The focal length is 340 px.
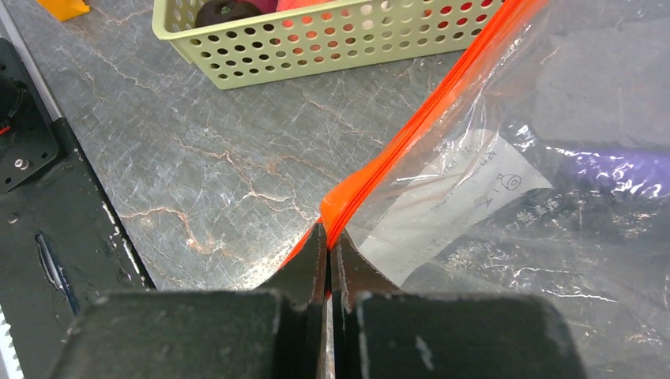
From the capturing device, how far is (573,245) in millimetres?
236

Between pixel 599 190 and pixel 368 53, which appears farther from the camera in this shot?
pixel 368 53

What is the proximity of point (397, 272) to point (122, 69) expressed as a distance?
1.144 feet

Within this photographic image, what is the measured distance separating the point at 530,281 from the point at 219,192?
25.3cm

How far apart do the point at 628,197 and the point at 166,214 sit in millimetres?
358

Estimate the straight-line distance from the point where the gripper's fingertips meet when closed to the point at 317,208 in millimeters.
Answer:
131

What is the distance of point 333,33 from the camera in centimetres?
26.6

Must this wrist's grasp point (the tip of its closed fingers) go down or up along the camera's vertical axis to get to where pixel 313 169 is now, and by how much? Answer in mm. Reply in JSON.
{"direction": "up", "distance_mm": 35}

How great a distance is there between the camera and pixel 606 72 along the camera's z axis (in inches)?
10.87

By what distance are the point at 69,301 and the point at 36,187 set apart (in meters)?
0.123

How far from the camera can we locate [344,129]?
29.8cm

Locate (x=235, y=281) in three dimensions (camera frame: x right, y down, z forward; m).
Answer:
(-0.077, 0.072, 0.271)

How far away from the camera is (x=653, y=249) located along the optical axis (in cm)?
22.3

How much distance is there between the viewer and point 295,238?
0.274 meters

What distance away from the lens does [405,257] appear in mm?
258

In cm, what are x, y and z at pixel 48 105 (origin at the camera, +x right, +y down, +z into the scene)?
(-30.3, -9.1, 36.0)

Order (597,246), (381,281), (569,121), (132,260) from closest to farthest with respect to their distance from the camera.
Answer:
(381,281) → (597,246) → (569,121) → (132,260)

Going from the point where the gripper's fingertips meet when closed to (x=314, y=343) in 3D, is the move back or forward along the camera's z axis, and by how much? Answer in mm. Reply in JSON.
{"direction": "back", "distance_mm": 97}

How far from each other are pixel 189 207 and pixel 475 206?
9.36 inches

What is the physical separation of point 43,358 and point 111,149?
0.184m

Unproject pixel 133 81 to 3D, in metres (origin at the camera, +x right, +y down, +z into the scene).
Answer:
(-0.208, -0.114, 0.353)

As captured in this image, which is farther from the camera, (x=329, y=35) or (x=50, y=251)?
(x=50, y=251)

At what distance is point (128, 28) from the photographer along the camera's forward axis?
14.94 inches

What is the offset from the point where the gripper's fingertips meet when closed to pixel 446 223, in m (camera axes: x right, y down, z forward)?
(0.089, 0.008, 0.112)

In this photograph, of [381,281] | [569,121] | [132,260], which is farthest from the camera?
[132,260]

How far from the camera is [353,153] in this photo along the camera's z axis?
11.41 inches

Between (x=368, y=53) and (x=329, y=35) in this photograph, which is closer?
(x=329, y=35)
